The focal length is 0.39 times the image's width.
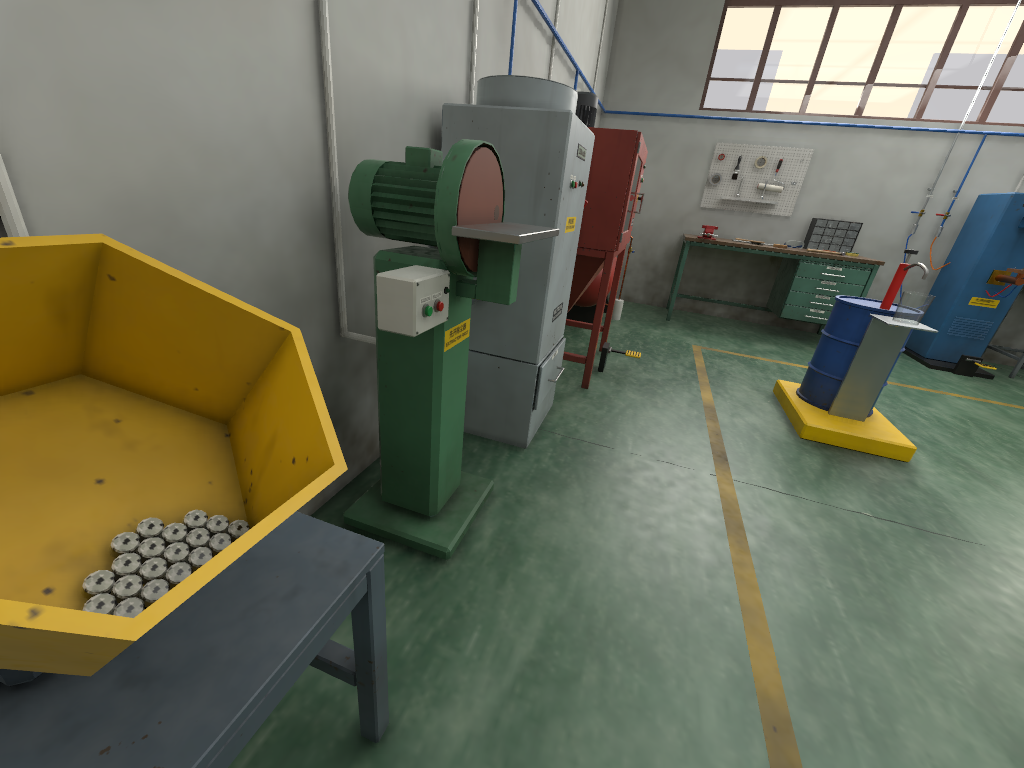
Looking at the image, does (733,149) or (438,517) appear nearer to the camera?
(438,517)

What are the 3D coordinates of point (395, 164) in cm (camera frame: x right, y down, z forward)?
(-30.0, -56.5, 108.8)

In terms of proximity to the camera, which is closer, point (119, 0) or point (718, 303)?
point (119, 0)

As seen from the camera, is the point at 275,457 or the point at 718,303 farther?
the point at 718,303

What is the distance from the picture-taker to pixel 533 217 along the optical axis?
5.198 feet

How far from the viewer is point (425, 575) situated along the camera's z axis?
4.194ft

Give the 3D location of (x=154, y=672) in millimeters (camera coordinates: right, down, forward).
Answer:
(-421, 340, 498)

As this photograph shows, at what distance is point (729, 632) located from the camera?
1207mm

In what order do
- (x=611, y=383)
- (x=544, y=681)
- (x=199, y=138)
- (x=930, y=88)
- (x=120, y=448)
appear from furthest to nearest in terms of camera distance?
(x=930, y=88) > (x=611, y=383) > (x=544, y=681) > (x=199, y=138) > (x=120, y=448)

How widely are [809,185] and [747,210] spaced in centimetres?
57.4

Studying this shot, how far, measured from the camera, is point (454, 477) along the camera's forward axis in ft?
4.933

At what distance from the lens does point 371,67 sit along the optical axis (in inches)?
49.60

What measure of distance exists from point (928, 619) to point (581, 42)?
402.4cm

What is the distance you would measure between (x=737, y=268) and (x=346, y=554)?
204.29 inches

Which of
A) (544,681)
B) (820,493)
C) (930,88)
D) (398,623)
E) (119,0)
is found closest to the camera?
(119,0)

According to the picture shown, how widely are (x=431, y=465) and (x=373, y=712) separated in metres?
0.630

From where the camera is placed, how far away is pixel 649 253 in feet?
16.375

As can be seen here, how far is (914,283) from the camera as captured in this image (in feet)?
14.098

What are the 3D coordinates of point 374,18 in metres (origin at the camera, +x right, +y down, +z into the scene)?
(-0.399, -1.062, 1.228)

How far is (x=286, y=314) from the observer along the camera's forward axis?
1.164 metres

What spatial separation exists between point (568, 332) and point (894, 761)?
3131 mm

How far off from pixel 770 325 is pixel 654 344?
2090mm

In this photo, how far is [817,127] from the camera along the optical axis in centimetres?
410.8
